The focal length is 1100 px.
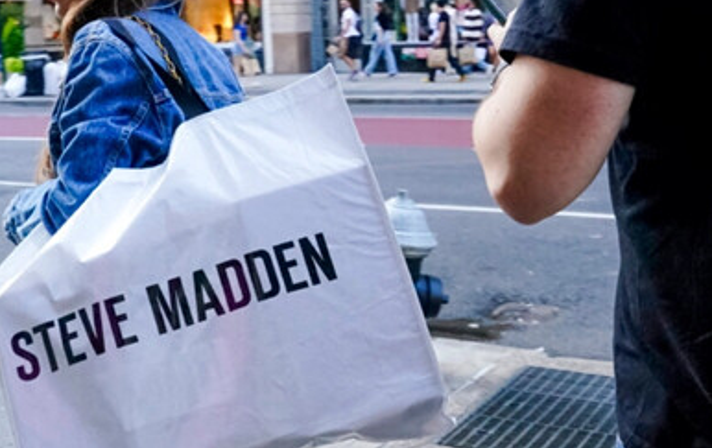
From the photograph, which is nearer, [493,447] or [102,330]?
[102,330]

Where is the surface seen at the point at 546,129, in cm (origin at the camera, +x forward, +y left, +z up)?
(129, -22, 11)

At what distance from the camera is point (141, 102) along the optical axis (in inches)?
77.7

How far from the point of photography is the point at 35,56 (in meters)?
24.5

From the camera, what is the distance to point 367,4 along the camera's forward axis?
26707mm

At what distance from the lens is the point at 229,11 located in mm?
29508

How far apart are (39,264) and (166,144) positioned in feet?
1.35

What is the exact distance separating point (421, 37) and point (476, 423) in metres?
21.8

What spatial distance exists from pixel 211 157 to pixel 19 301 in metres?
0.37

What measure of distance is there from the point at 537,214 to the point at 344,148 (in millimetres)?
510

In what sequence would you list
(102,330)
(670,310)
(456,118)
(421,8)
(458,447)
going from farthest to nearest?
(421,8) → (456,118) → (458,447) → (102,330) → (670,310)

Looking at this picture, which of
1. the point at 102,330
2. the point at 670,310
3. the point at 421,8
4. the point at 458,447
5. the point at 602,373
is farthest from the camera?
the point at 421,8

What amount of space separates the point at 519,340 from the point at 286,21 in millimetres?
22122

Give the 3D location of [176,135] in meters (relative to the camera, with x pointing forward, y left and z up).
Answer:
(1.77, 0.29, 0.14)

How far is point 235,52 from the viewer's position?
88.7 feet

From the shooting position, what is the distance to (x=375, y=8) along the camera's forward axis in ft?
83.7

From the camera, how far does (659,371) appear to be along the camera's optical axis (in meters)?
1.39

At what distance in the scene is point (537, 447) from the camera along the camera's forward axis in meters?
3.98

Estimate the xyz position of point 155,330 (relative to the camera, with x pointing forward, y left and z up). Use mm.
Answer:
(1697, 311, -166)

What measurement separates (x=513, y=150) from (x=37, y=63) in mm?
23936

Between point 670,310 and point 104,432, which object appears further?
point 104,432

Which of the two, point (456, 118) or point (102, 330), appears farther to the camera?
point (456, 118)

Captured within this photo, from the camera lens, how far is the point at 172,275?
1.70 m
